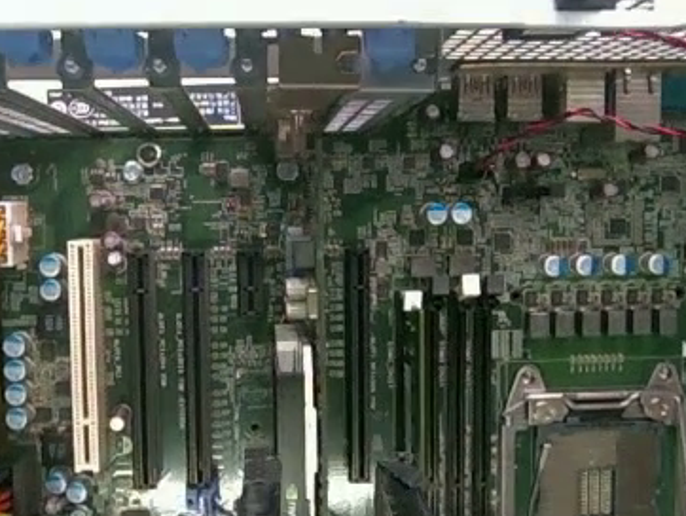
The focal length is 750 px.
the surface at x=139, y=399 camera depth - 28.1 cm
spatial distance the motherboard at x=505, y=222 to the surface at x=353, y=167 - 6.3 cm
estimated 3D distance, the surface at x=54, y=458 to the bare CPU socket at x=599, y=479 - 21.4 cm
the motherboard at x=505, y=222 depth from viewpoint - 29.4 cm
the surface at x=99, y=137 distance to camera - 27.6 cm
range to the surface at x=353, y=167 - 28.7 cm
